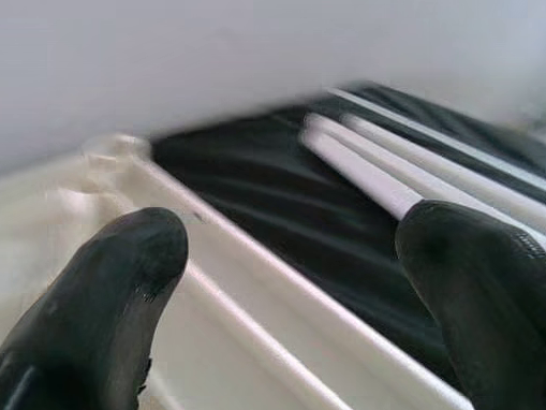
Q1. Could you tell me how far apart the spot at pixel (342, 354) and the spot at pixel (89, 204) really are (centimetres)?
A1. 24.7

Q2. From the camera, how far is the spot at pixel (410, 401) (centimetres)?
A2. 23.2

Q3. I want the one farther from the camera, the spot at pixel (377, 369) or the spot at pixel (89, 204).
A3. spot at pixel (89, 204)

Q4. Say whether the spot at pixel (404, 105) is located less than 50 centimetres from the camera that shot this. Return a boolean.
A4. false

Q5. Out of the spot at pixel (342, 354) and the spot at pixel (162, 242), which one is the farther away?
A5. spot at pixel (342, 354)

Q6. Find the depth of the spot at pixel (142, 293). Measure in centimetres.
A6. 7.3

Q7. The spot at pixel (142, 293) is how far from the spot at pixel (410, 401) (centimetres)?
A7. 20.6

